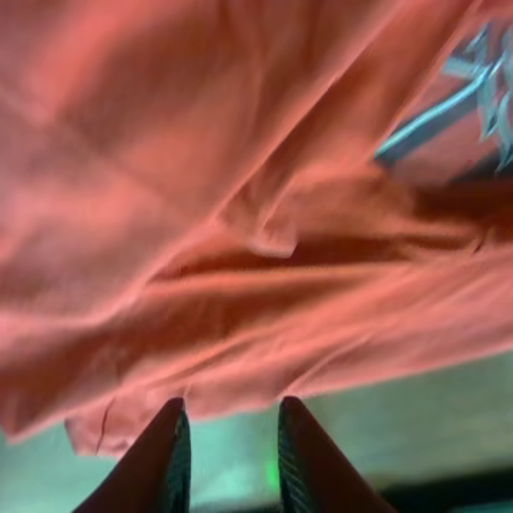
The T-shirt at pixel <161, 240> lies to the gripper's left.
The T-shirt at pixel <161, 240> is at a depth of 158 millimeters.
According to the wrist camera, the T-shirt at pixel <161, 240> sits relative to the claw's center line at 8 millimeters up.
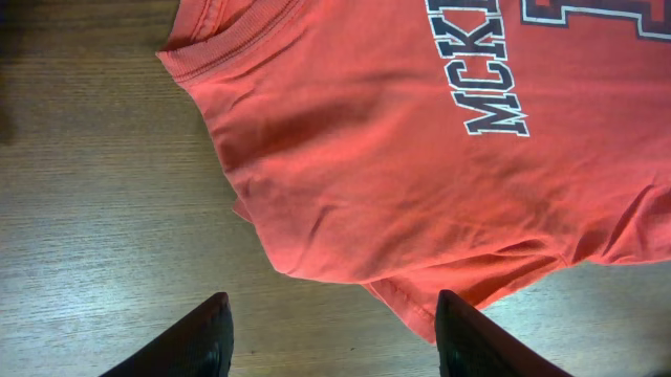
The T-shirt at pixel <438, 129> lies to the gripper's right.
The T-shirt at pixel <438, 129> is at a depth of 222 millimeters.
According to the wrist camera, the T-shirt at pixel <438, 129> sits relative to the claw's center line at 10 millimeters up.
